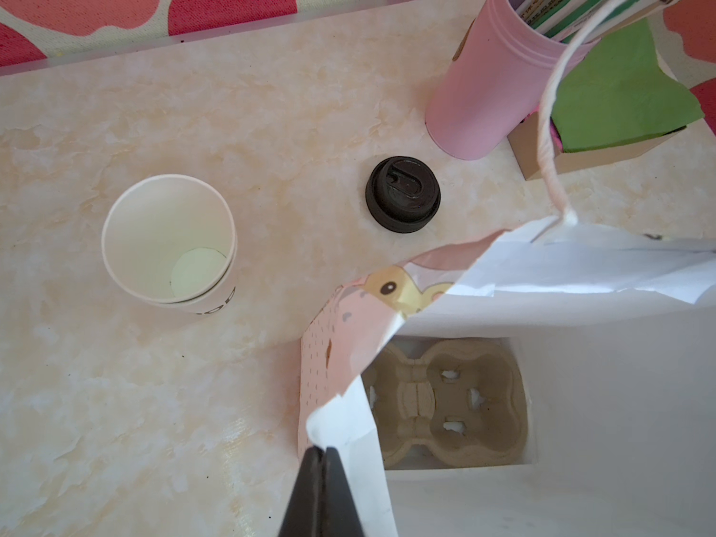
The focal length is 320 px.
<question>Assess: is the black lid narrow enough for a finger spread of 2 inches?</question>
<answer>no</answer>
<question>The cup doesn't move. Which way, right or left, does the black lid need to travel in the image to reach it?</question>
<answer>left</answer>
